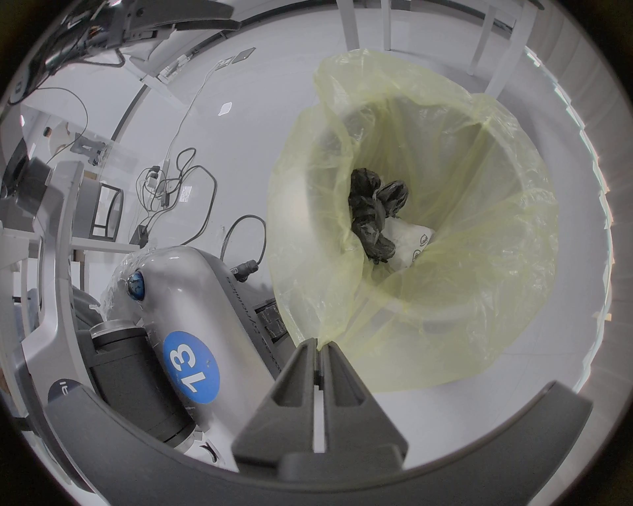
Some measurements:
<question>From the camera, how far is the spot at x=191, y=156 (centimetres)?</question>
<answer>55.5 cm.</answer>
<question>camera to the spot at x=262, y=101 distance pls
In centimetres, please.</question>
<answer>48.9 cm.</answer>
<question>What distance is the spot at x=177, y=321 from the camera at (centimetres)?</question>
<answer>16.4 cm.</answer>
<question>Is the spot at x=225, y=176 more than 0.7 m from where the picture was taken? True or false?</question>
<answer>False.</answer>
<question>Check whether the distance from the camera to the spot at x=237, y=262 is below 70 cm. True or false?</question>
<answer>True.</answer>
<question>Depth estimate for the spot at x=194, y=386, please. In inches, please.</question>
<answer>5.8 in.</answer>
